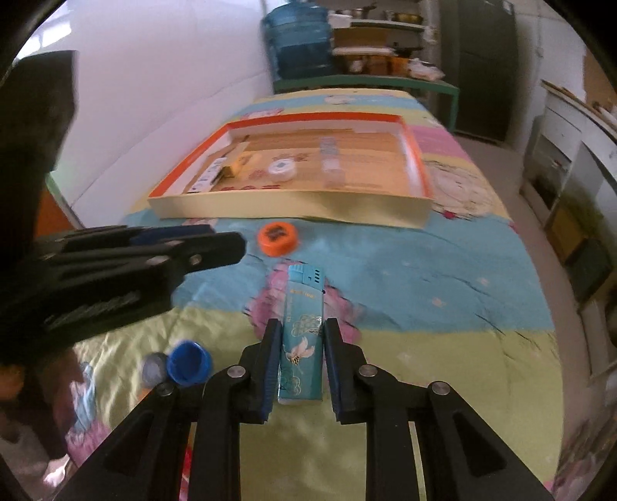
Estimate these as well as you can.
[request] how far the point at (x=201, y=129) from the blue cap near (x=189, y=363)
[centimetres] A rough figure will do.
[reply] 51cm
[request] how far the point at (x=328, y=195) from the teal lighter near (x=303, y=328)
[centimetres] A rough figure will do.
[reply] 11cm
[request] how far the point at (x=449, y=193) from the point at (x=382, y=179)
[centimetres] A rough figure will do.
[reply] 8cm
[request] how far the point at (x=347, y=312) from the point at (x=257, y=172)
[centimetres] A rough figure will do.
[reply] 21cm
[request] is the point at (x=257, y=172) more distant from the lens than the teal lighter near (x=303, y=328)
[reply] yes
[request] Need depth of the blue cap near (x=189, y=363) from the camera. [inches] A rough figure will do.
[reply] 5in
